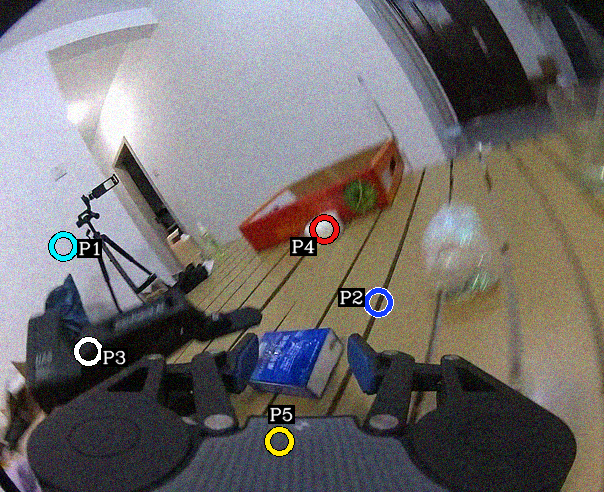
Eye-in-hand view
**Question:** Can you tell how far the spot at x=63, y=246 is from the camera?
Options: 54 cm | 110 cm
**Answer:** 110 cm

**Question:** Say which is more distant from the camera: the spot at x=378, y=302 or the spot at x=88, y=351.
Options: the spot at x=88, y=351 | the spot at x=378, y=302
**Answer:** the spot at x=378, y=302

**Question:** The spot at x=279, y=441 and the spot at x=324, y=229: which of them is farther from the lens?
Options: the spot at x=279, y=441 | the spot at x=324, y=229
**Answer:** the spot at x=324, y=229

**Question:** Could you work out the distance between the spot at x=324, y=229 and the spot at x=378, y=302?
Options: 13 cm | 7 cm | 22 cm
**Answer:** 22 cm

